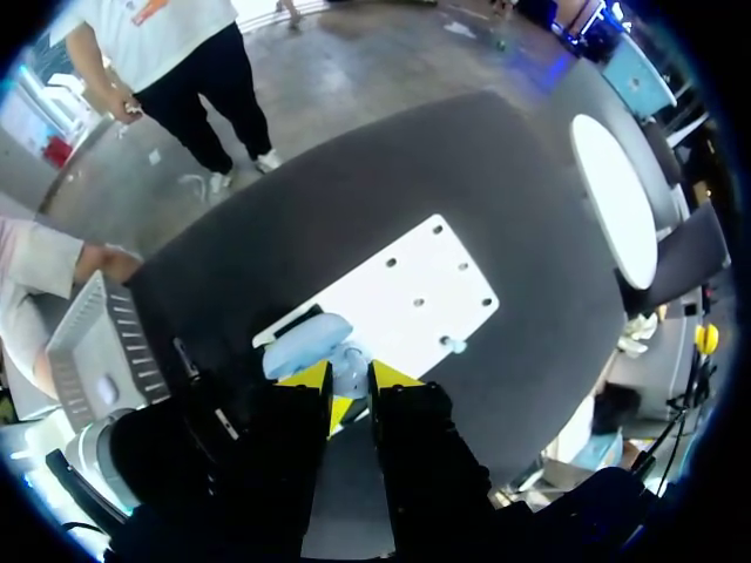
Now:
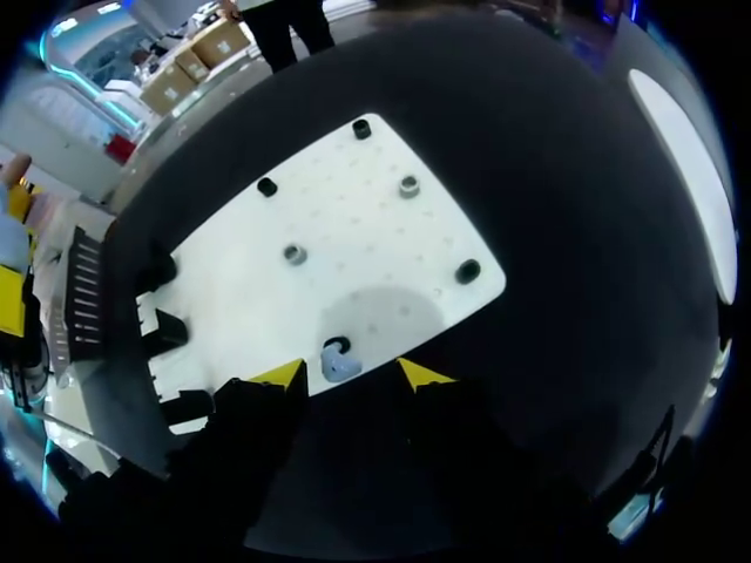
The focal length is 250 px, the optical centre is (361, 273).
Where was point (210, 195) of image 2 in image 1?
[328, 257]
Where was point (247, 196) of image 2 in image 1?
[372, 264]
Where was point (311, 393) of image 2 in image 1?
[434, 364]
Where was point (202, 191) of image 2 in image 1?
[315, 252]
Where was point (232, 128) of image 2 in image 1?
[321, 194]
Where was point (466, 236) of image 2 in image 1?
[485, 287]
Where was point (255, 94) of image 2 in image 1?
[327, 159]
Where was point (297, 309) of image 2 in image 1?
[424, 327]
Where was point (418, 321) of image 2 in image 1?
[472, 324]
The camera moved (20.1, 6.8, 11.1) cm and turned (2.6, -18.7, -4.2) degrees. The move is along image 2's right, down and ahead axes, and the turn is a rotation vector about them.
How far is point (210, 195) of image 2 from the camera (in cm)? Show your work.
In image 1: (328, 257)
Lens distortion: too large to triangulate
Estimated depth ≈ 19.3 cm
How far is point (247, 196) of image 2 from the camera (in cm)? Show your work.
In image 1: (372, 264)
Lens distortion: too large to triangulate
Estimated depth ≈ 17.4 cm
